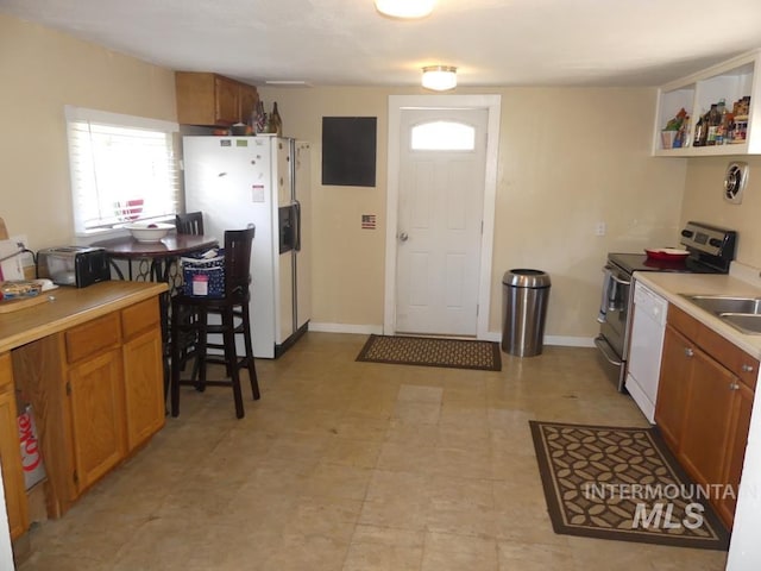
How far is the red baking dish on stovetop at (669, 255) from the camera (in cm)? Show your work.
Opposite edges: (645, 254), (689, 254)
Real span ≈ 31.9 cm
Span in pixels = 689 − 645 = 44 px
Focal length ≈ 580 px
Depth = focal length × real span / span in pixels = 580 × 31.9 / 44 = 420.5 cm
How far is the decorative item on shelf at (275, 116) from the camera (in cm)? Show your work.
Opposite edges: (274, 101), (274, 134)
Real span ≈ 27.1 cm
Span in pixels = 134 − 101 = 33 px
Depth = focal length × real span / span in pixels = 580 × 27.1 / 33 = 476.3 cm
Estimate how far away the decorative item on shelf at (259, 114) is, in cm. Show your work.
Opposite edges: (260, 99), (258, 133)
Real span ≈ 27.4 cm
Span in pixels = √((260 − 258)² + (133 − 99)²) = 34 px
Depth = focal length × real span / span in pixels = 580 × 27.4 / 34 = 467.4 cm
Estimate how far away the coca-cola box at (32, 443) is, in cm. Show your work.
Opposite edges: (25, 406), (36, 485)
Real span ≈ 34.6 cm
Span in pixels = √((36 − 25)² + (485 − 406)²) = 80 px
Depth = focal length × real span / span in pixels = 580 × 34.6 / 80 = 250.8 cm
